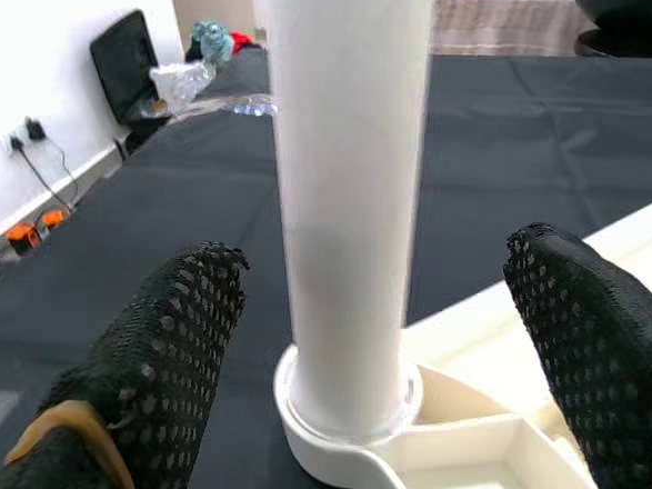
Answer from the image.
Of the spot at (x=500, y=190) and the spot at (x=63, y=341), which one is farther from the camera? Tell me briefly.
The spot at (x=500, y=190) is deeper.
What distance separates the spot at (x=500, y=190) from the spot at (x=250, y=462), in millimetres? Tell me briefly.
Best guess: 243mm.
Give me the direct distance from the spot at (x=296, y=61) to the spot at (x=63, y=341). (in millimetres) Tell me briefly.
roughly 199mm
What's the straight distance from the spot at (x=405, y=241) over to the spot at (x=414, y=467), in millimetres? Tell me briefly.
Around 95mm, point to point.
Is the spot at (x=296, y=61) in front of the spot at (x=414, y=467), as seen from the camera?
Yes
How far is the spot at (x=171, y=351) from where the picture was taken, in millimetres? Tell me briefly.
I'd say 67mm.
